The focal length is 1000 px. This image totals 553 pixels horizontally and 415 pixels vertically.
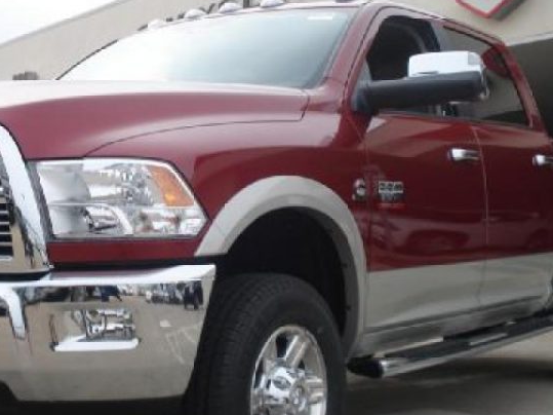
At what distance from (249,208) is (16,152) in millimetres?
777

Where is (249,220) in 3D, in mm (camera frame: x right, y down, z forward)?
(-88, 42, 3273)

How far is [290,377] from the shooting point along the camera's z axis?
11.2 ft

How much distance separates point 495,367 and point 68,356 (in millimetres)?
4788

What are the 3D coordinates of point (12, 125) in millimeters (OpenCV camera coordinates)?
(-799, -248, 2987)

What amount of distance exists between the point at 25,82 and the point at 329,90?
3.87ft

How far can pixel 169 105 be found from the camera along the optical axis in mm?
3302

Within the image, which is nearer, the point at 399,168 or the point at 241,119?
the point at 241,119

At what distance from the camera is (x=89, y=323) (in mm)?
2890

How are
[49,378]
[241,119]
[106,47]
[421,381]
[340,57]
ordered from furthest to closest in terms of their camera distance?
[421,381], [106,47], [340,57], [241,119], [49,378]

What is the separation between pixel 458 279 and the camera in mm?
4566

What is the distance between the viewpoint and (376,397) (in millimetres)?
5833

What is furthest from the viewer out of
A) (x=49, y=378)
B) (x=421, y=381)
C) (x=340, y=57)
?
(x=421, y=381)

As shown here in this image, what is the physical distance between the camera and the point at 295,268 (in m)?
3.95

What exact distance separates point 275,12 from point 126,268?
6.81 feet

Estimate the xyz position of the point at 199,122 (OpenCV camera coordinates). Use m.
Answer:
(-0.25, -0.28, 3.30)

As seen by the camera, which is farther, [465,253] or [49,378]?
[465,253]

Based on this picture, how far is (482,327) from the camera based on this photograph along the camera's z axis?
5.10 metres

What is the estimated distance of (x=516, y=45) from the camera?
1381 centimetres

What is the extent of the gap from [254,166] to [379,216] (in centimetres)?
82

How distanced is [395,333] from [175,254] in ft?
4.98

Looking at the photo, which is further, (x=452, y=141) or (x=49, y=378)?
(x=452, y=141)

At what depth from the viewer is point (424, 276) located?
4303mm
